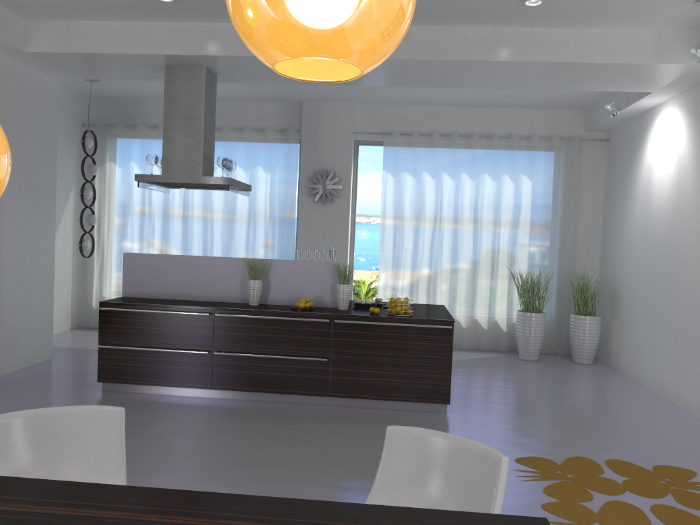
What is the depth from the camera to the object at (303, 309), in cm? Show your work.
Edge pixels: (290, 308), (314, 308)
Actual size parallel to the image plane ≈ 22.5 cm
Size in the image = 314 − 290 = 24 px
Focal length ≈ 610 px
Distance = focal length × actual size ÷ size in the image = 610 × 22.5 ÷ 24 = 571.9 cm
